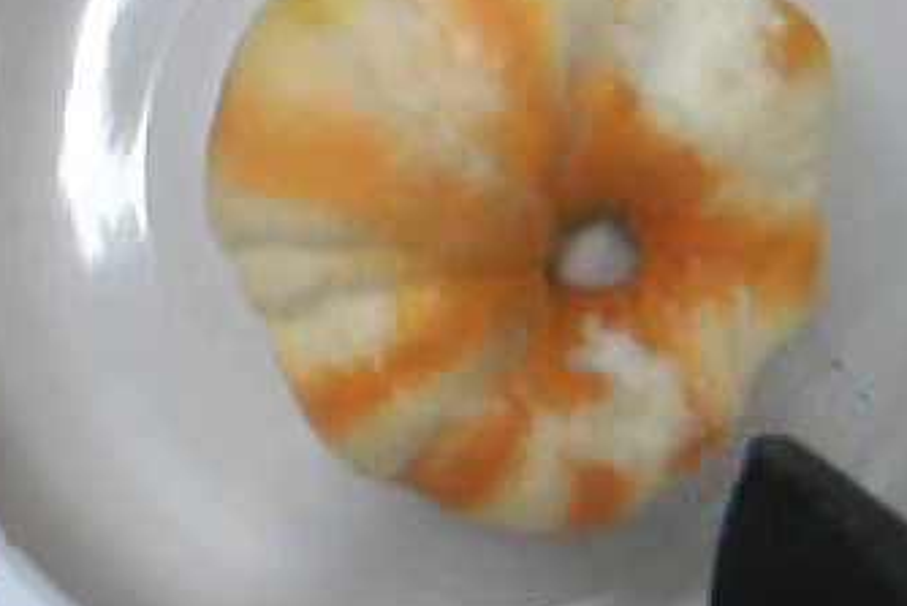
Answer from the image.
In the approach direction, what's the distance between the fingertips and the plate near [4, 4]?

6.6in

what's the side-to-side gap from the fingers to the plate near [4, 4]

left 2.6in

